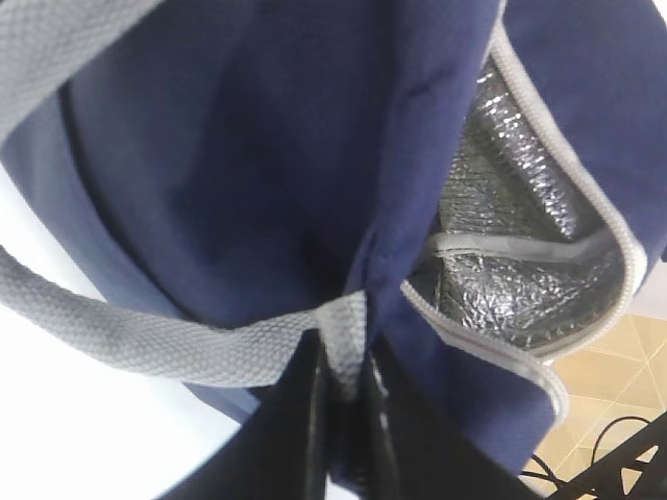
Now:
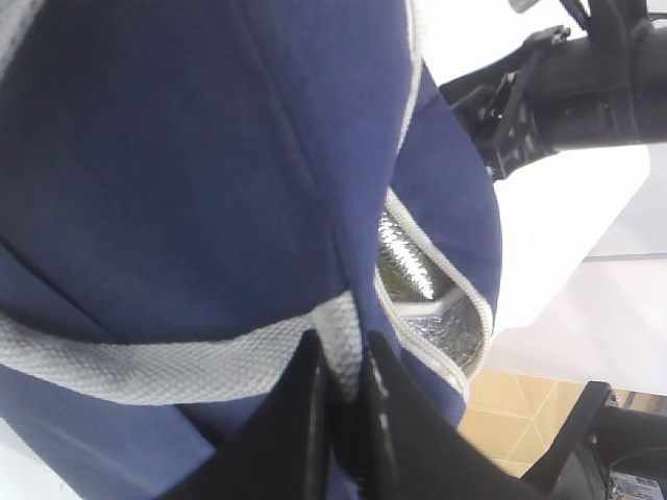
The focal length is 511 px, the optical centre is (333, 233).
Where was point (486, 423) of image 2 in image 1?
[594, 363]
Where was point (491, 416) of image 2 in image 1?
[600, 356]
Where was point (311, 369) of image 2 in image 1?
on the gripper
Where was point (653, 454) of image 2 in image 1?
out of view
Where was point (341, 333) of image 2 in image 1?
moved
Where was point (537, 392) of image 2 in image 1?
[654, 335]
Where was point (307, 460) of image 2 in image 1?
on the gripper
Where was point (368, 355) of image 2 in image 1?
on the gripper
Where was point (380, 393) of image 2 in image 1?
on the gripper
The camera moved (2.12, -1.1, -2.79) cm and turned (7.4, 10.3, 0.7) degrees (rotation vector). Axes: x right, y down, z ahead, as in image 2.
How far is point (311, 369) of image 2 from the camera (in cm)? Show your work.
Same point in image 1: it moves with the camera, so can't triangulate
Depth ≈ 9.6 cm
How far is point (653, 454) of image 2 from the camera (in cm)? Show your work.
Same point in image 1: out of view, so can't triangulate
Depth ≈ 53.0 cm
